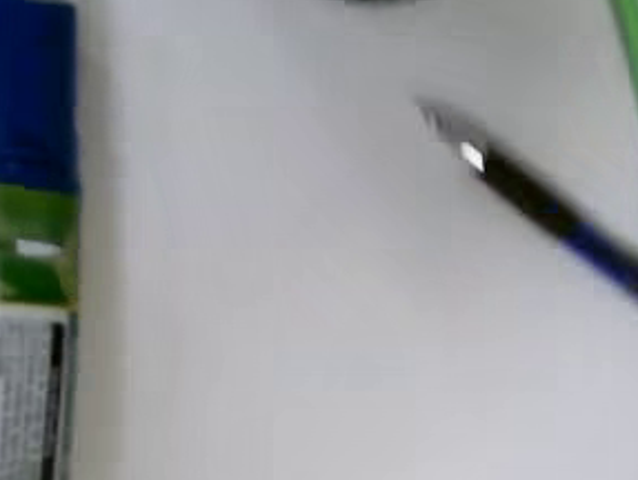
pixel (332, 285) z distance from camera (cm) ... 20.0
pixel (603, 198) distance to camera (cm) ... 24.0
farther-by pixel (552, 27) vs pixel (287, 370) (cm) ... 3.0
